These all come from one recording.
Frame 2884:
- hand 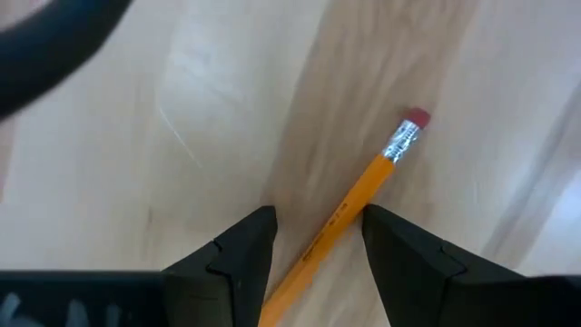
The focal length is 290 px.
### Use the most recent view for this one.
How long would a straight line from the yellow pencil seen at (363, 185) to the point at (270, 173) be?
3.2 cm

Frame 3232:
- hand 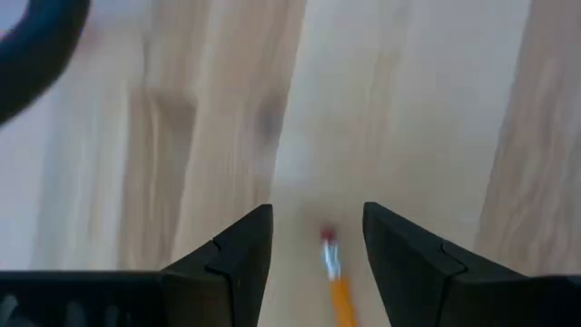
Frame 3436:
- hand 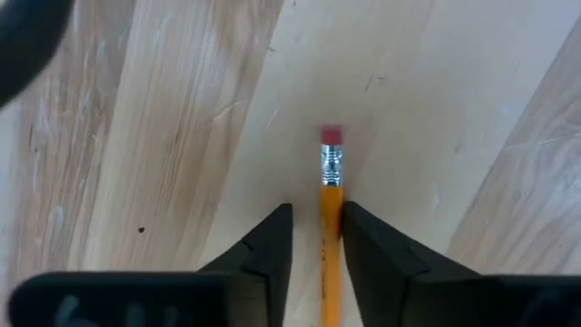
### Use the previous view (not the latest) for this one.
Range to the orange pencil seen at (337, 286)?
12.9 cm

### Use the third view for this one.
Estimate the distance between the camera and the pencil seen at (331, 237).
10.3 cm

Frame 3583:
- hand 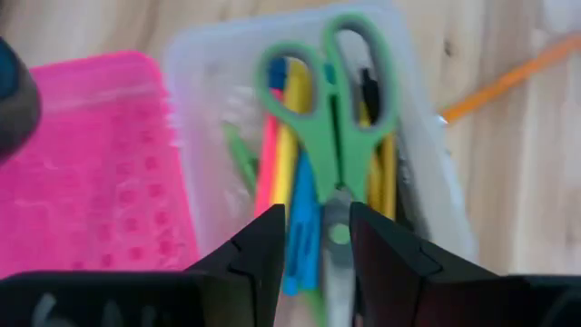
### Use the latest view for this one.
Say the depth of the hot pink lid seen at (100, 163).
17.8 cm

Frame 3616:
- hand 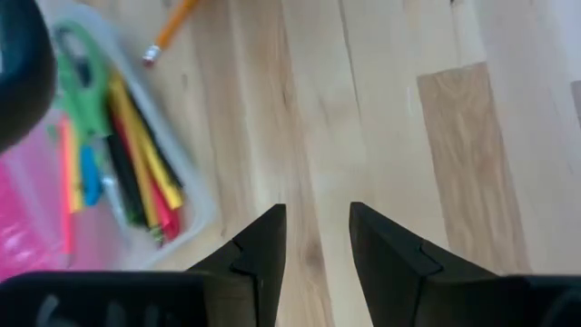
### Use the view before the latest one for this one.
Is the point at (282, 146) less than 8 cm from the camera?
No

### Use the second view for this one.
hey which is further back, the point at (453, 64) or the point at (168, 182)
The point at (168, 182)

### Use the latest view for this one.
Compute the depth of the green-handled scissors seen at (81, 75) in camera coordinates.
23.3 cm

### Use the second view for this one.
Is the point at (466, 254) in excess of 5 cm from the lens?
Yes

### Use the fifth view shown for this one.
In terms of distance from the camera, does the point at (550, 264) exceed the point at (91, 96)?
No

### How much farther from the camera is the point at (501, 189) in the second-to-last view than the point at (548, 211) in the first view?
8.6 cm

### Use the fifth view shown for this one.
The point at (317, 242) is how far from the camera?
22.2 cm

